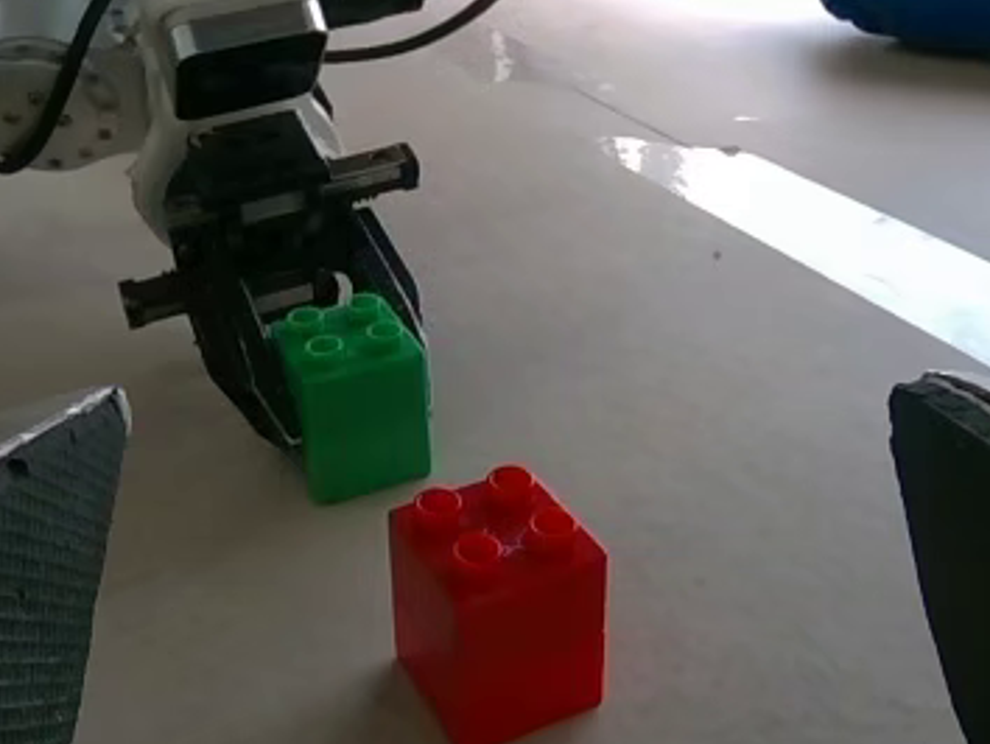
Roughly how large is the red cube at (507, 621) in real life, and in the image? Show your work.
Actual size ≈ 4.8 cm
Edges: (453, 487), (550, 725)
Apparent size = √((550 − 453)² + (725 − 487)²) = 257 px
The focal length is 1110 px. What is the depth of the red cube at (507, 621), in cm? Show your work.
Depth = focal length × actual size / apparent size = 1110 × 4.8 / 257 = 20.7 cm
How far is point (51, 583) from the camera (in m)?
0.084
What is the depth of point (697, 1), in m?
0.753
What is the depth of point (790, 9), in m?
0.724
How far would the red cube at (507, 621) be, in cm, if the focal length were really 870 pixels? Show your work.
Depth = focal length × actual size / apparent size = 870 × 4.8 / 257 = 16.2 cm
